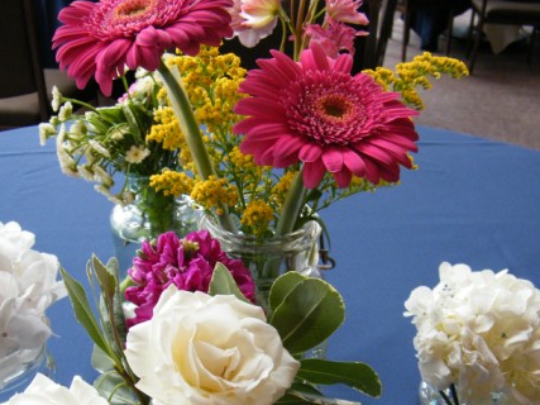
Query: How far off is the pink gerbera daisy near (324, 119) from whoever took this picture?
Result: About 0.560 metres.
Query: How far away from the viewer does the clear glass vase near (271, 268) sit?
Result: It's about 0.672 metres away.
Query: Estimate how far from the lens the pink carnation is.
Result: About 0.563 metres.
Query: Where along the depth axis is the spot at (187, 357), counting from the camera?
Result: It's roughly 0.483 metres from the lens.
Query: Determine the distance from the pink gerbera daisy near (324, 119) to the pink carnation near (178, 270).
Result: Approximately 0.120 metres.
